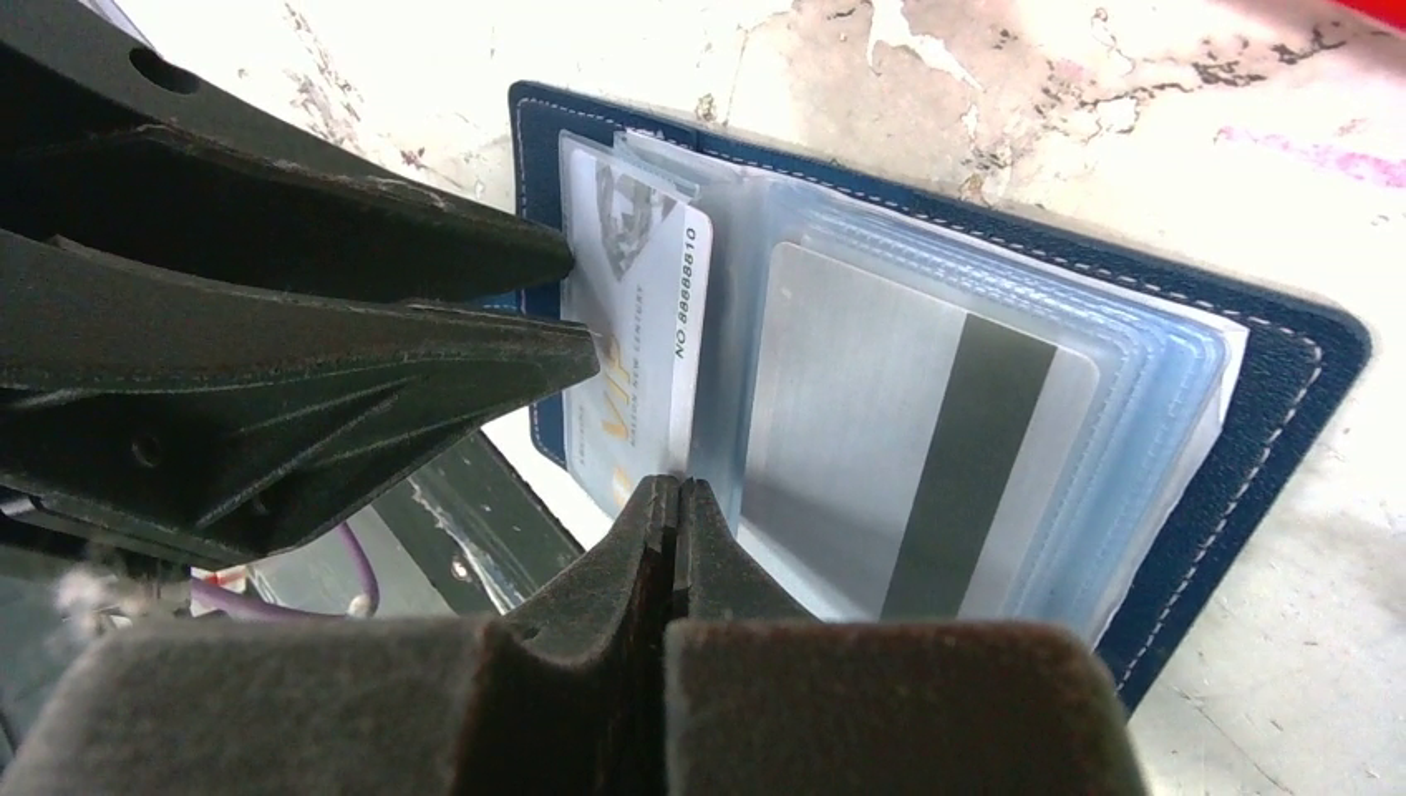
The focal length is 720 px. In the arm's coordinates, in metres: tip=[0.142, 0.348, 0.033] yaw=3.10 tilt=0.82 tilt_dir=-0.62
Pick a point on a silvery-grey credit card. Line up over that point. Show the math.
Silvery-grey credit card: pixel (632, 223)
Going straight down, the gripper lands at: (742, 456)
Offset right in the image ≈ -0.019 m
Offset up in the image ≈ 0.051 m
Image right, in the arm's axes = (cos(yaw), sin(yaw)) = (cos(3.10), sin(3.10)) = (-0.999, 0.042)
Image up, in the arm's axes = (-sin(yaw), cos(yaw)) = (-0.042, -0.999)
Move = offset right × image right + offset up × image up = -0.019 × (-0.999, 0.042) + 0.051 × (-0.042, -0.999) = (0.017, -0.052) m
Goal = tip + move = (0.142, 0.348) + (0.017, -0.052) = (0.159, 0.296) m
Length of the move = √(0.017² + (-0.052)²) = 0.055 m
Lined up before moving (within 0.02 m)? 0.055 ≥ 0.02, so no
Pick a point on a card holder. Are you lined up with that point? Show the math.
Card holder: pixel (1305, 347)
Going straight down, the gripper lands at: (742, 456)
Offset right in the image ≈ 0.088 m
Offset up in the image ≈ 0.051 m
Image right, in the arm's axes = (cos(yaw), sin(yaw)) = (cos(3.10), sin(3.10)) = (-0.999, 0.042)
Image up, in the arm's axes = (-sin(yaw), cos(yaw)) = (-0.042, -0.999)
Move = offset right × image right + offset up × image up = 0.088 × (-0.999, 0.042) + 0.051 × (-0.042, -0.999) = (-0.090, -0.047) m
Goal = tip + move = (0.142, 0.348) + (-0.090, -0.047) = (0.052, 0.301) m
Length of the move = √((-0.090)² + (-0.047)²) = 0.102 m
Lined up (within 0.02 m)? 0.102 ≥ 0.02, so no
